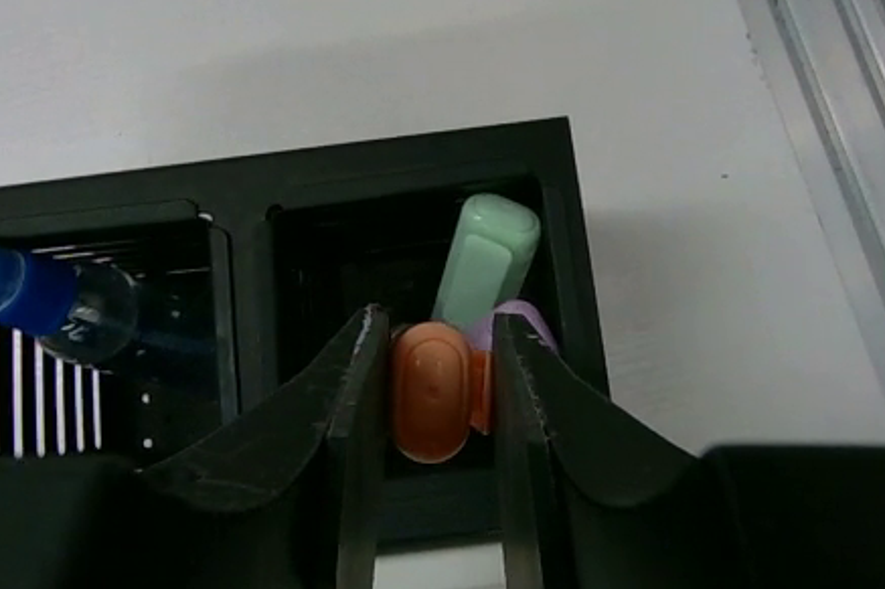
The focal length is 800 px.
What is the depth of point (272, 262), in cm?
21.6
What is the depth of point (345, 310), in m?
0.316
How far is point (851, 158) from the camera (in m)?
0.361
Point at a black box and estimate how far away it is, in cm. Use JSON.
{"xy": [254, 191], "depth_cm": 21.9}
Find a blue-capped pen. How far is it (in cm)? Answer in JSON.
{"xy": [21, 286], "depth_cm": 21.9}
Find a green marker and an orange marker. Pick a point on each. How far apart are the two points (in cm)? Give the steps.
Green marker: at (487, 258), depth: about 21.8 cm
Orange marker: at (440, 393), depth: about 13.3 cm
Gap in the image plane: about 2.2 cm
Depth gap = 21.8 - 13.3 = 8.5 cm
Total distance = sqrt(gap in the image plane^2 + depth gap^2) = sqrt(2.2^2 + 8.5^2) = 8.8 cm
